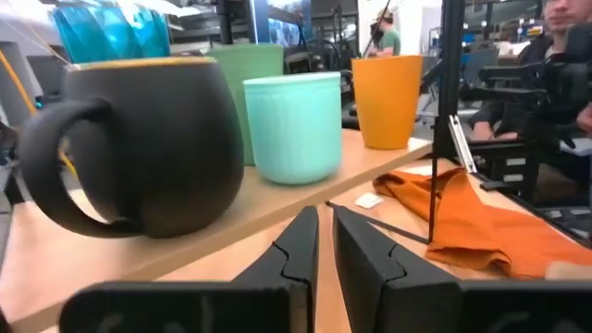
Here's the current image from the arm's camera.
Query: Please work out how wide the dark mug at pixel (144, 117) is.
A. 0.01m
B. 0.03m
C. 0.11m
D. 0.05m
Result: C
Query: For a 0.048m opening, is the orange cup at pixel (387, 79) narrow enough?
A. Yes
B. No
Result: B
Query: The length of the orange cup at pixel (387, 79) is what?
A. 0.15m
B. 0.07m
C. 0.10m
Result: C
